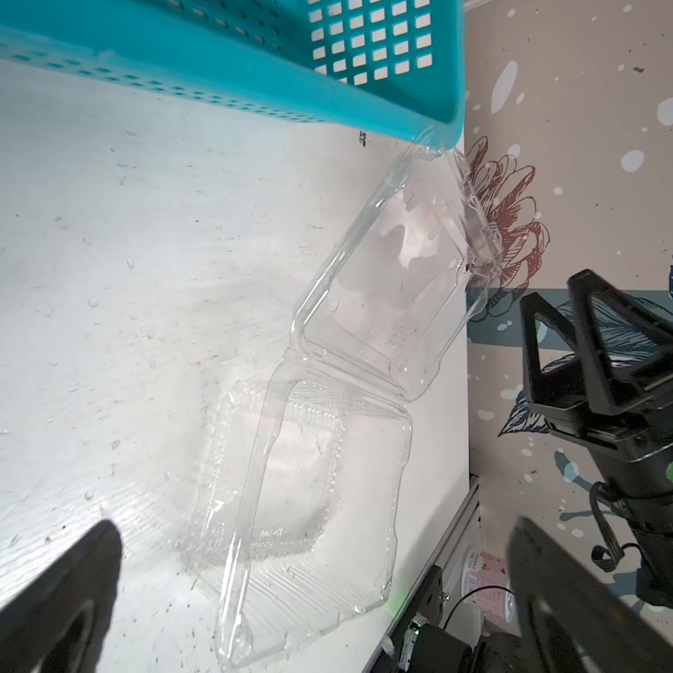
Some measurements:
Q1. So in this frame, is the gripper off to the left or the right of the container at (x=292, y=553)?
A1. right

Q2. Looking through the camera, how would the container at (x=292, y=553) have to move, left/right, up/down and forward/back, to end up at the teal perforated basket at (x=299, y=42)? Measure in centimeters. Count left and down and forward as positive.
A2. [-0.6, -33.8, -1.8]

